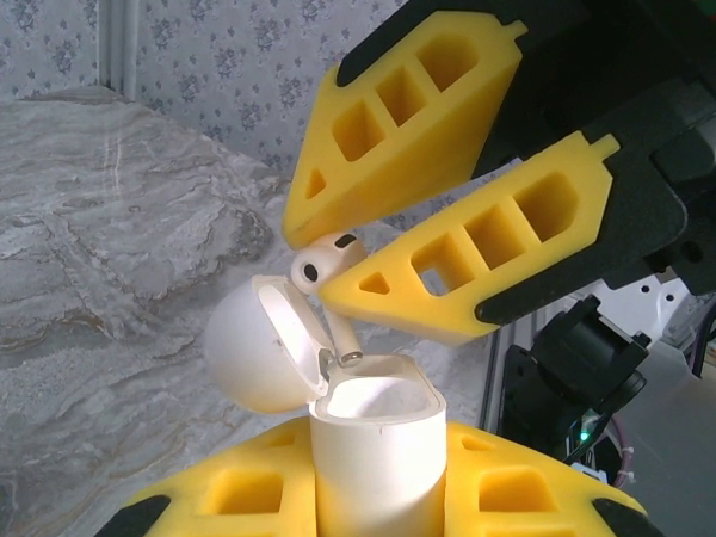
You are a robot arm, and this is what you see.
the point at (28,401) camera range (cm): 34
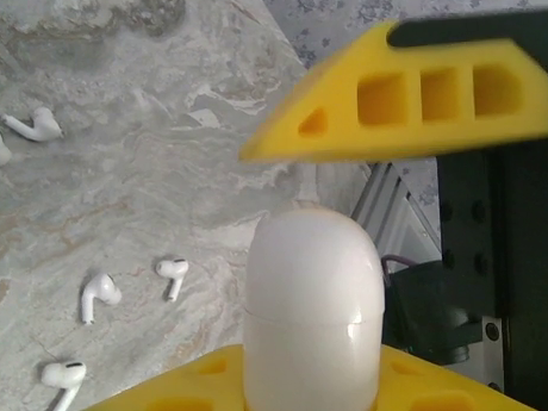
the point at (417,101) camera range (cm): 9
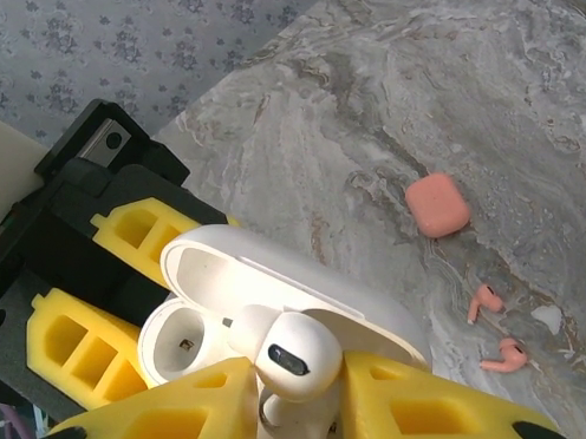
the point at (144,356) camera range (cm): 11
